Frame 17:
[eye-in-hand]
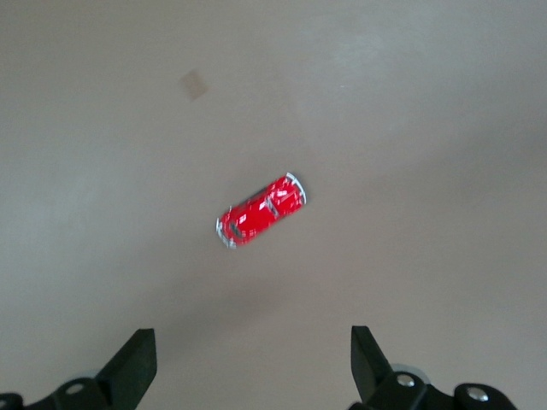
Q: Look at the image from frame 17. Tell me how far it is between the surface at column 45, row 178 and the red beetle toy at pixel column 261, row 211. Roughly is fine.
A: ~273mm
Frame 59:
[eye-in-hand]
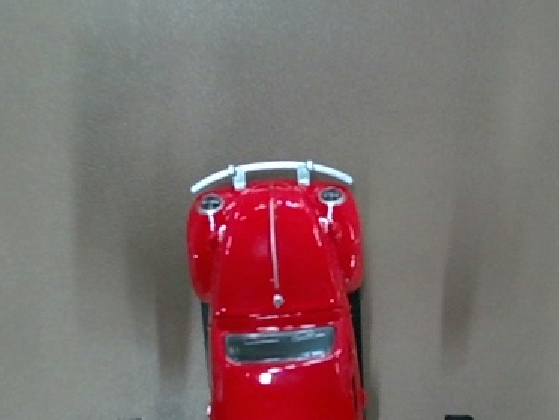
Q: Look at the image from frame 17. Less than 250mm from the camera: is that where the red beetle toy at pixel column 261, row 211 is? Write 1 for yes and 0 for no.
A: 0
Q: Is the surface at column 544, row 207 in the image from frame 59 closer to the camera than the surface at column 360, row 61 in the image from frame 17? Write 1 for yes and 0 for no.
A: 1
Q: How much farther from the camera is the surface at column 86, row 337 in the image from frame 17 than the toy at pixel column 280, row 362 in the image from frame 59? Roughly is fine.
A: 305mm
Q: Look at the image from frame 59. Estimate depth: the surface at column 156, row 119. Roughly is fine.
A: ~168mm
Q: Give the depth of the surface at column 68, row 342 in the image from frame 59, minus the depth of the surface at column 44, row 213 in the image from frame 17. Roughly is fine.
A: -241mm
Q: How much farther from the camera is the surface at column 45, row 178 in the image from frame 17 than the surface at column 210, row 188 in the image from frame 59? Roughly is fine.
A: 240mm
